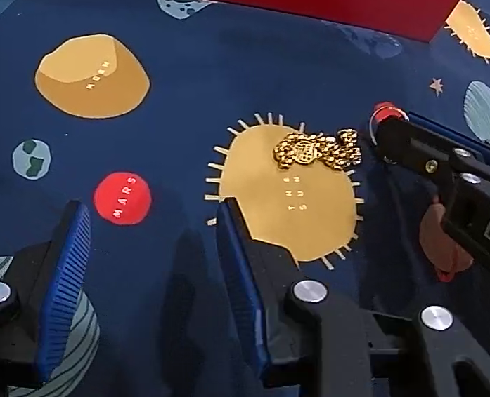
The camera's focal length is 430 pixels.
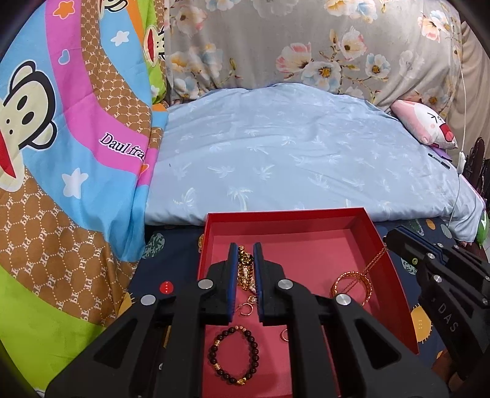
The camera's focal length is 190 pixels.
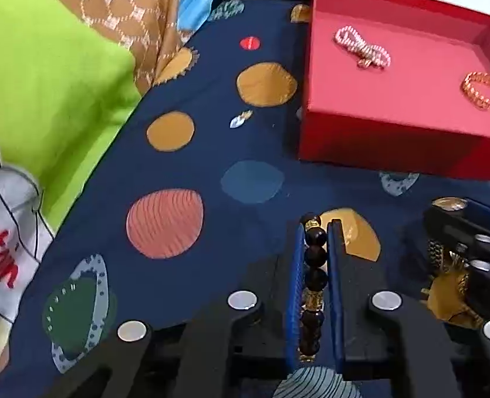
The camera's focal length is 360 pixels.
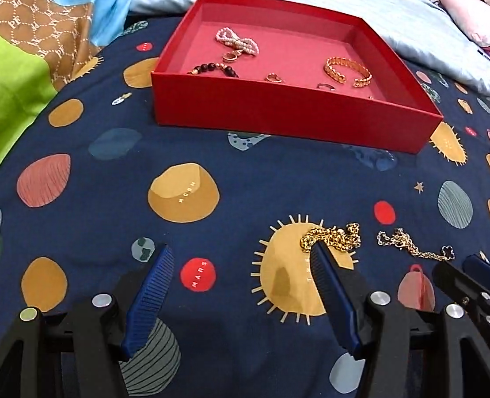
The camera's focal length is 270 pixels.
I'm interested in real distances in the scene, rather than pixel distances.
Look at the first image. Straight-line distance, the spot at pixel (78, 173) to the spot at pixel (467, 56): 266 millimeters.
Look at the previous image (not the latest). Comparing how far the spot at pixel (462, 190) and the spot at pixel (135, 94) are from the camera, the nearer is the spot at pixel (462, 190).
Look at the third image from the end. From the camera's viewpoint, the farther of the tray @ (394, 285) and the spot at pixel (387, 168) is the spot at pixel (387, 168).
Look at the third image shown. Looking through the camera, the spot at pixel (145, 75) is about 299 millimeters away.
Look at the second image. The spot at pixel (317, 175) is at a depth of 339 millimeters.
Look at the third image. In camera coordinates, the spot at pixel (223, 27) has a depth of 347 millimeters.
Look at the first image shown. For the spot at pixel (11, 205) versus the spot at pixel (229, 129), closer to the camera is the spot at pixel (11, 205).
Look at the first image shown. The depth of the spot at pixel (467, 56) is 268 millimeters.
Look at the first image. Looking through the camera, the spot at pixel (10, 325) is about 72 millimeters away.
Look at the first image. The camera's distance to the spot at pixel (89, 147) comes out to 147 millimeters.
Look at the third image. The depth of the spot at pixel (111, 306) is 187 millimeters.
